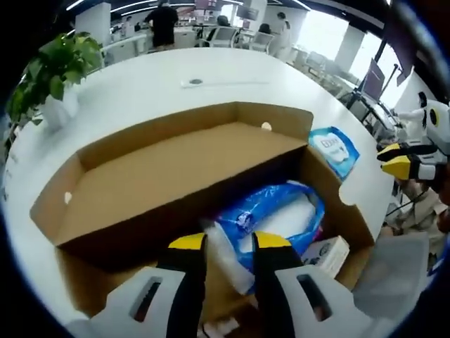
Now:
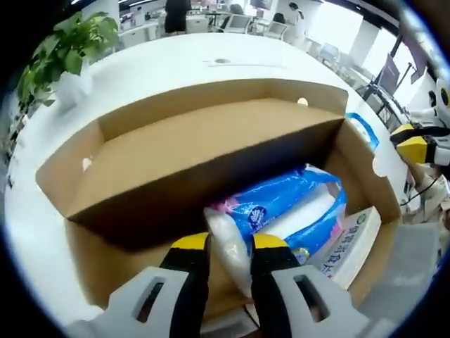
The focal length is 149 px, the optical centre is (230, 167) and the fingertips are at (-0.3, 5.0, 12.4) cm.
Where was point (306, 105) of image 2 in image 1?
[270, 130]
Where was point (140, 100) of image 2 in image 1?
[119, 131]
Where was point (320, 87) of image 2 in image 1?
[284, 111]
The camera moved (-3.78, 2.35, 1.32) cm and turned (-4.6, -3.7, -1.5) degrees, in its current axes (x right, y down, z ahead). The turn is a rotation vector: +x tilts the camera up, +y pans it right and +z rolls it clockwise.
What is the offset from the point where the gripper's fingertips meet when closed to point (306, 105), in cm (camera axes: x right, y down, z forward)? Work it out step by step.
In image 1: (270, 130)
Lens distortion: too large to triangulate
Depth ≈ 19.0 cm
Right of the camera ≈ 11.6 cm
Down from the camera ≈ -9.5 cm
From the fingertips = (right, down, depth) - fingertips = (11.6, -9.5, 19.0) - (-0.3, 5.0, 12.4) = (11.9, -14.5, 6.6) cm
Between the fingers? no
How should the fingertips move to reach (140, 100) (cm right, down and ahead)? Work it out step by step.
In image 1: (119, 131)
Lens distortion: too large to triangulate
Depth ≈ 16.2 cm
Right of the camera ≈ -12.4 cm
Down from the camera ≈ -9.3 cm
From the fingertips = (right, down, depth) - fingertips = (-12.4, -9.3, 16.2) - (-0.3, 5.0, 12.4) = (-12.1, -14.3, 3.8) cm
Between the fingers? no
